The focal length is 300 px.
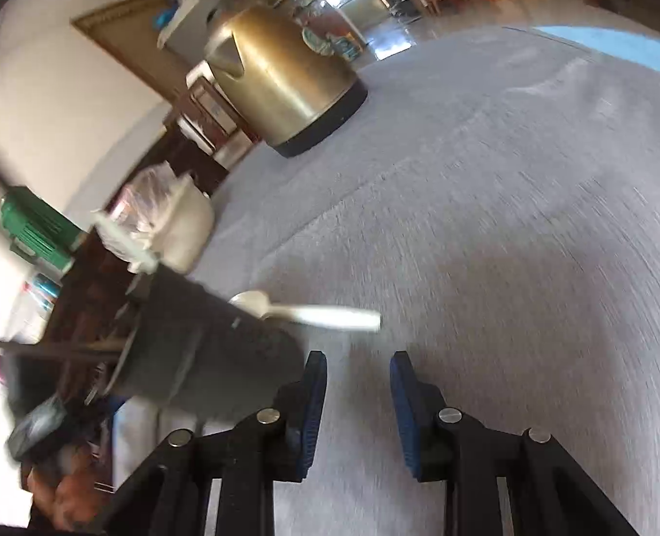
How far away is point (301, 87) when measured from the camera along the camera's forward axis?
0.290 metres

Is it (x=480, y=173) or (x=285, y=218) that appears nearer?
(x=480, y=173)

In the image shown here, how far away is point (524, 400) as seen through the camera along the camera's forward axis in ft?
0.282

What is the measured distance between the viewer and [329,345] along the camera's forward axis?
0.544 ft

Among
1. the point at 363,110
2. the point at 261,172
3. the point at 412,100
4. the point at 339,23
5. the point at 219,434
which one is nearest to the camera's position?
the point at 219,434

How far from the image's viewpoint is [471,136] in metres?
0.177

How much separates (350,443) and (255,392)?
0.175 ft

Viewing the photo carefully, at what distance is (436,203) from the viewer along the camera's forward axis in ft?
0.548

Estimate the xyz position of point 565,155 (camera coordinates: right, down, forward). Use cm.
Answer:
(12.9, -6.5, 11.9)

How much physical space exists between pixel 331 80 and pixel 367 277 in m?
0.254

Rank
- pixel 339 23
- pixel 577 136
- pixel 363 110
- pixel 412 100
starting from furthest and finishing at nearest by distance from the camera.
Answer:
pixel 339 23, pixel 363 110, pixel 412 100, pixel 577 136

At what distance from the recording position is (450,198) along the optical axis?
0.530 feet

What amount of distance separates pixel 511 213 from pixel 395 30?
161.15 inches

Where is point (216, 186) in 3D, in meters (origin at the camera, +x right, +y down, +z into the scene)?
(-0.337, -0.239, 0.813)

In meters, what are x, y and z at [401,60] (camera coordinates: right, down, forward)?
(0.097, -0.305, 0.350)

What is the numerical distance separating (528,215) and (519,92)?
12.8cm

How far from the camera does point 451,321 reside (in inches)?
4.91

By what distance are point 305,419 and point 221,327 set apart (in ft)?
0.228

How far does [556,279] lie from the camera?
9.9cm

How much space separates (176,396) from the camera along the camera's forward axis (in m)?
0.115

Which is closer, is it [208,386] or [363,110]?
[208,386]

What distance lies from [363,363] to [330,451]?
0.049 meters

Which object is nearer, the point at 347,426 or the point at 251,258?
the point at 347,426
